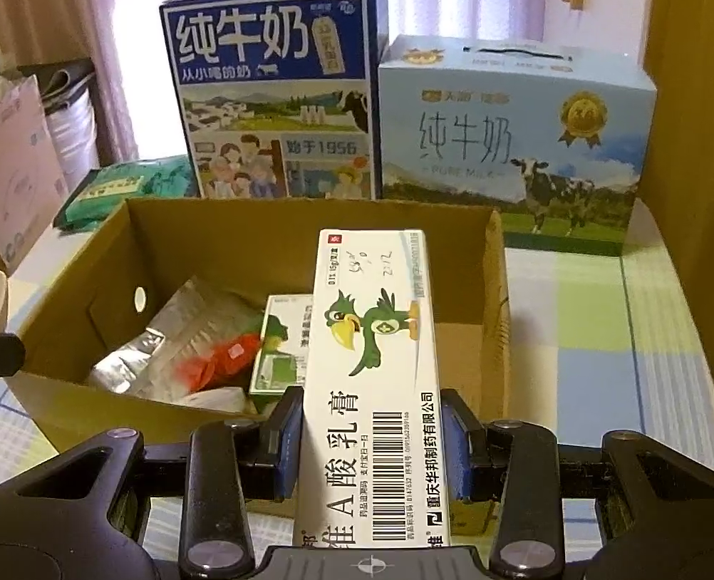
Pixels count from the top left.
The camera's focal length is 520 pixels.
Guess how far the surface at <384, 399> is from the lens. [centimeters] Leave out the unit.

13.2

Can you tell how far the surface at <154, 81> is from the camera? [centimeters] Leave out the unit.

149.0

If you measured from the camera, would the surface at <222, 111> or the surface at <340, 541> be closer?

surface at <340, 541>

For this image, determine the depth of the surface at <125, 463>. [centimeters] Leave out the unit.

7.7

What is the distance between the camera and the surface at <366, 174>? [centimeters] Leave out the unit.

55.9

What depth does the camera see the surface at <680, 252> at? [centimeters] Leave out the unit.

68.3

